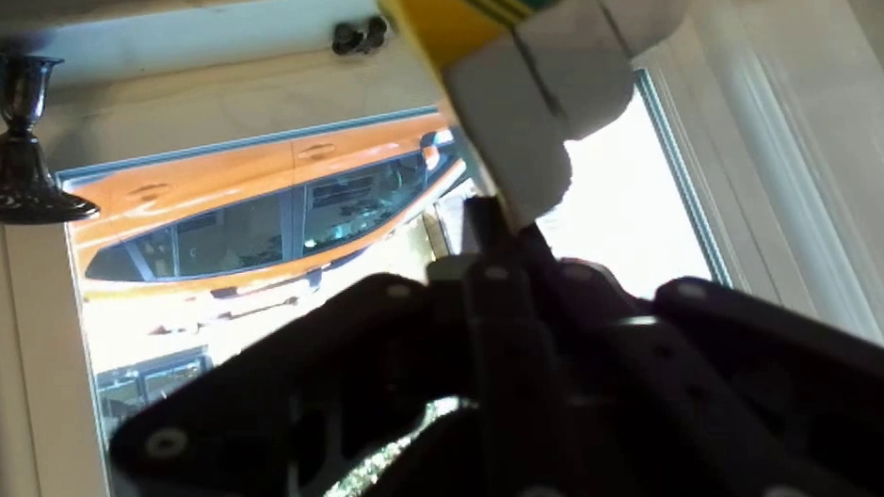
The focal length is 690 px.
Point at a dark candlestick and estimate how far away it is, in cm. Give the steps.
Pixel: (9, 153)
Opposite edges: (6, 224), (22, 52)
Size in the image = √((22 − 6)² + (224 − 52)²) = 173 px
Physical size ≈ 9.8 cm
Distance = focal length × physical size ÷ size in the image = 690 × 9.8 ÷ 173 = 39.1 cm
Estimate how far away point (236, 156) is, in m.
0.507
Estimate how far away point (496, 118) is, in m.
0.133
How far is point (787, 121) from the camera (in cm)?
54.7
